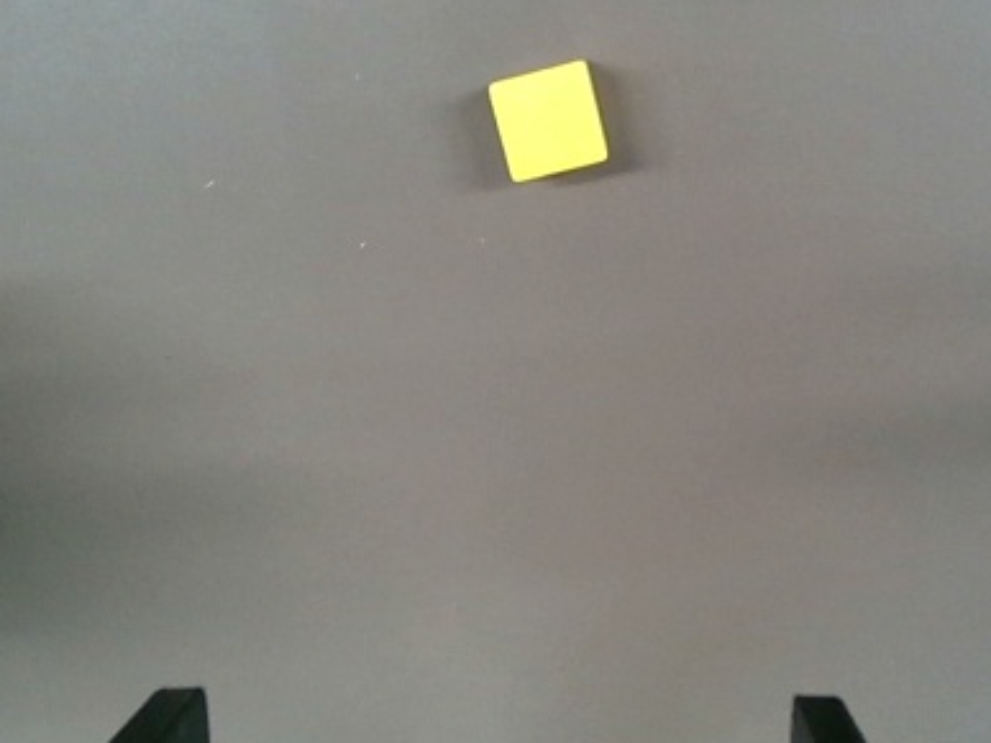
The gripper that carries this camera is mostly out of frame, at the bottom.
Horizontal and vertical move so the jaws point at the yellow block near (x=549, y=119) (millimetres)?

right 1, then up 140

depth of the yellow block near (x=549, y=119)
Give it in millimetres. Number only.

488

